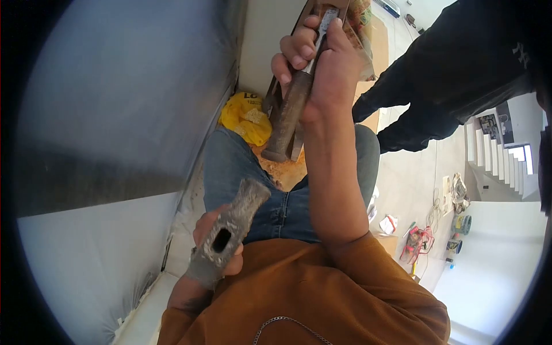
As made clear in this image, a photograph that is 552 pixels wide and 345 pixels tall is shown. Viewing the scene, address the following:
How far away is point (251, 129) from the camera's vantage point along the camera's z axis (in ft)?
3.327

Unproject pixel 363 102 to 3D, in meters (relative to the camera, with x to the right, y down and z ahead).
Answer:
(0.433, -0.376, 0.838)

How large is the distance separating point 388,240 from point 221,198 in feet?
3.545

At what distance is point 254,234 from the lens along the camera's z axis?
0.394 meters

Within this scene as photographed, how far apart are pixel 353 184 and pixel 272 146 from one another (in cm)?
12.6

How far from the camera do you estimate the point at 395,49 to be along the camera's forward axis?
4.843 ft

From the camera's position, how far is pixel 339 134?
183mm

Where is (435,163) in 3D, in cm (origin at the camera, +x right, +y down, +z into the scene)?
(189.5, -10.0, 158.5)

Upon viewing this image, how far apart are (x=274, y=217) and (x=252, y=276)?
196mm

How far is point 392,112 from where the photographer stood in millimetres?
1332

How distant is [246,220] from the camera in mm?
118

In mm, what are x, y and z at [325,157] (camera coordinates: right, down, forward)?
(51, -17, 206)

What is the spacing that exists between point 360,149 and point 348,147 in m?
0.292

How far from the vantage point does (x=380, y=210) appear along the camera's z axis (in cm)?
125.2

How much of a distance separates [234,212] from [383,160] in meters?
1.446

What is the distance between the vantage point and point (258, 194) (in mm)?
126

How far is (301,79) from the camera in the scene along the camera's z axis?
15.2 centimetres
